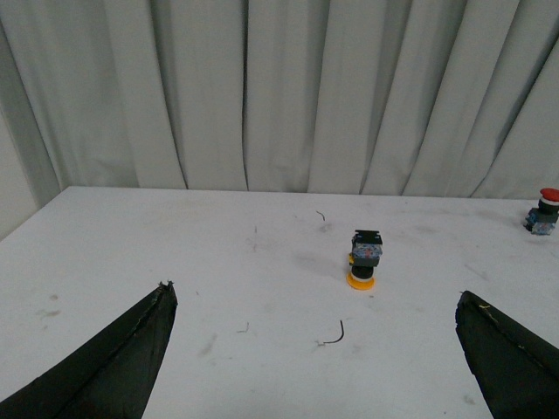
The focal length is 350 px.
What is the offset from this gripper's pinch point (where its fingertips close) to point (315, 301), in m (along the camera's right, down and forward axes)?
(0.037, 0.092, 0.351)

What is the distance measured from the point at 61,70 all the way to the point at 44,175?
0.657 feet

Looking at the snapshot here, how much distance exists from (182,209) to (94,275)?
0.20 m

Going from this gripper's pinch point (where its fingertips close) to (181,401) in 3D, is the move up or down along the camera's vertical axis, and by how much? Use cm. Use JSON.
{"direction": "down", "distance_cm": 15.8}

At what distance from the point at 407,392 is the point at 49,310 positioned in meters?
0.42

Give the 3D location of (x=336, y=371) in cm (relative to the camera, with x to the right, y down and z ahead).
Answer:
(6.0, 16.6, 36.6)

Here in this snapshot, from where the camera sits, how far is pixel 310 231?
0.59 metres

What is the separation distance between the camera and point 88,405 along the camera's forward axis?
63 mm

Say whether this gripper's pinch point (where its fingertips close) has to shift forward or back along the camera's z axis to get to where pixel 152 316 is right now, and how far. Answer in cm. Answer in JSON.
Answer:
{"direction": "back", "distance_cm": 1.8}

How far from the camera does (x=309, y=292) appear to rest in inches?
18.36

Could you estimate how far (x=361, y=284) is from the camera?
1.538ft

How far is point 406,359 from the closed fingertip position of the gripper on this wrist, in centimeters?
33.8

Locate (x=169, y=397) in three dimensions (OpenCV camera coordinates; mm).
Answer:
(-108, 178, 335)

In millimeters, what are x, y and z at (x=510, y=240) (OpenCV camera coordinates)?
(390, 44, 584)

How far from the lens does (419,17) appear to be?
50.1 centimetres

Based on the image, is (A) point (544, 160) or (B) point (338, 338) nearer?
(B) point (338, 338)

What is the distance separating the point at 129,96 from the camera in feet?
1.88

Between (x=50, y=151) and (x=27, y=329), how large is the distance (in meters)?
0.38

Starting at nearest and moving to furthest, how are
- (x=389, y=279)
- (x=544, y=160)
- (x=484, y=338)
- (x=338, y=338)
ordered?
(x=484, y=338) < (x=338, y=338) < (x=389, y=279) < (x=544, y=160)

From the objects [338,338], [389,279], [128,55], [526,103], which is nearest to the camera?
[338,338]

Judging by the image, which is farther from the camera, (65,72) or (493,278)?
(65,72)

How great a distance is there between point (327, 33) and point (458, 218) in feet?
1.31

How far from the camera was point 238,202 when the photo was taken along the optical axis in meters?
0.67

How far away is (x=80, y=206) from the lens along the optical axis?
0.64 metres

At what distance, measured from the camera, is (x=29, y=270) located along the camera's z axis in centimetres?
48.9

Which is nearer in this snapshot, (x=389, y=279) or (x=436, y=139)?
(x=389, y=279)

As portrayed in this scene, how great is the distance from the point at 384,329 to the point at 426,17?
44.4 cm
